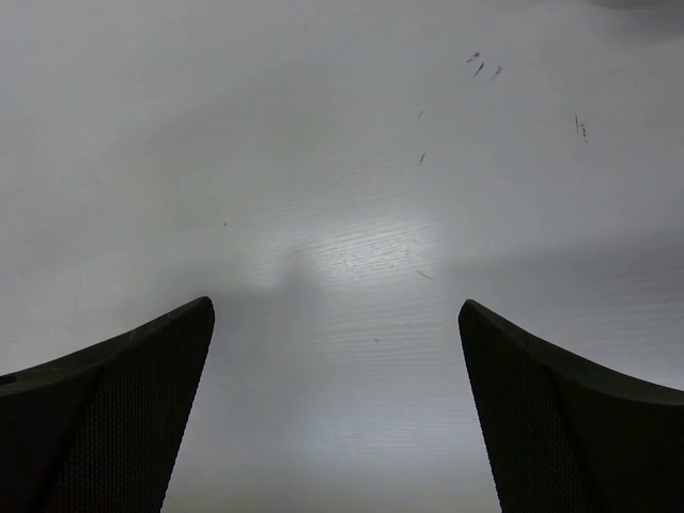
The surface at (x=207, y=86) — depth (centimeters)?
approx. 42.5 centimeters
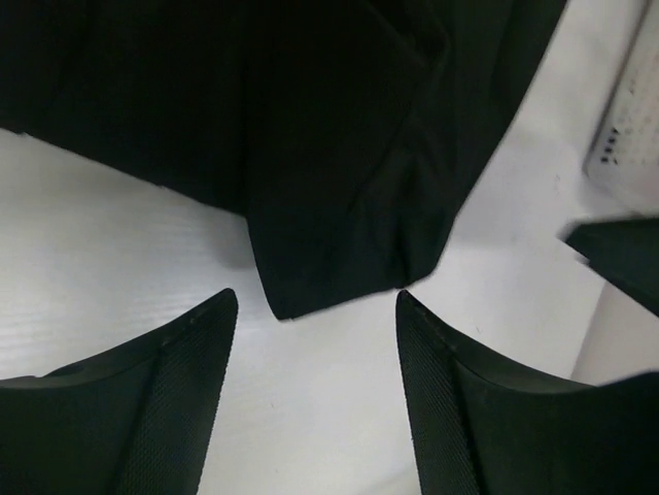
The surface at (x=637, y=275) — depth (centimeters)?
approx. 14.8 centimeters
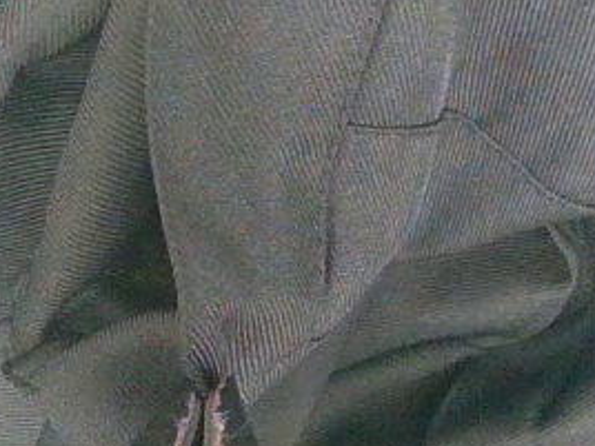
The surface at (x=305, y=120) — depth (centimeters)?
approx. 13.8 centimeters
